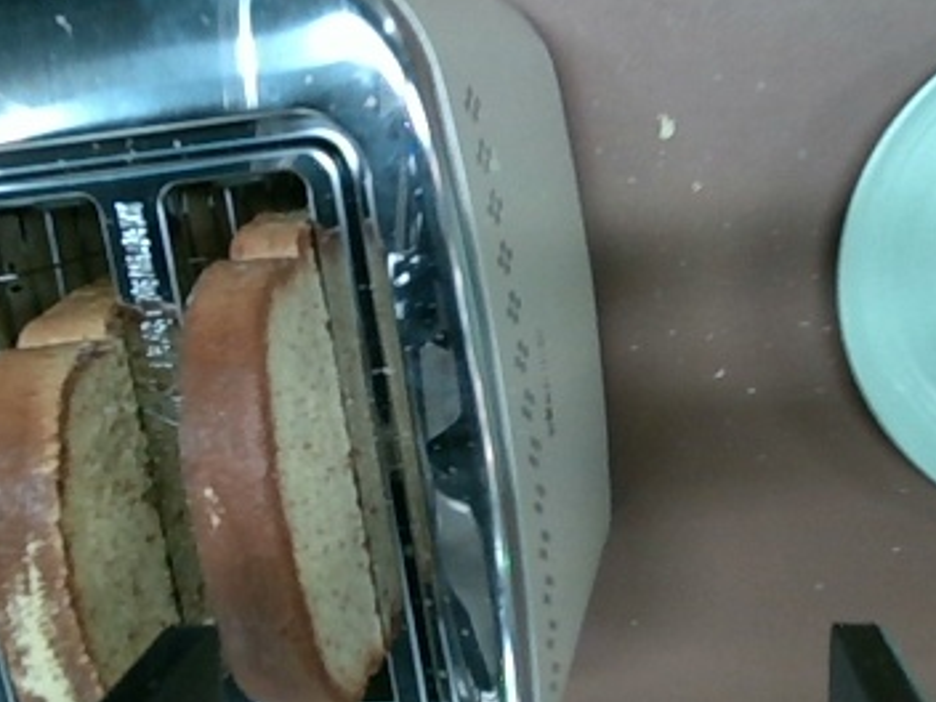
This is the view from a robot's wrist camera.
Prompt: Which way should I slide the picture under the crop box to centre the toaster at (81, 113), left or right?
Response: right

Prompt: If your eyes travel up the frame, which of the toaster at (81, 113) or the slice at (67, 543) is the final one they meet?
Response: the toaster

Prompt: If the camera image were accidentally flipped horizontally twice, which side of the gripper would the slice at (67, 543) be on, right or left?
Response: left

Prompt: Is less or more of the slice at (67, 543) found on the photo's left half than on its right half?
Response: more

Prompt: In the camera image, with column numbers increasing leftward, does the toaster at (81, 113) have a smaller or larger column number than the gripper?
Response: larger

